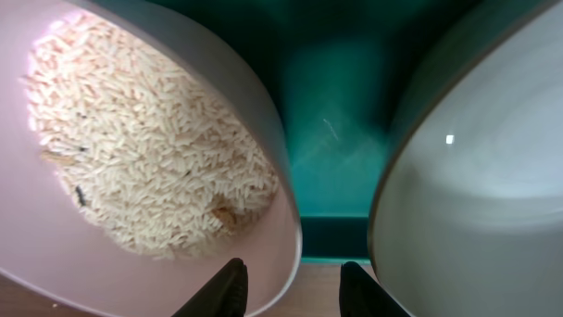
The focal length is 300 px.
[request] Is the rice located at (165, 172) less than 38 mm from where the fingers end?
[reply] No.
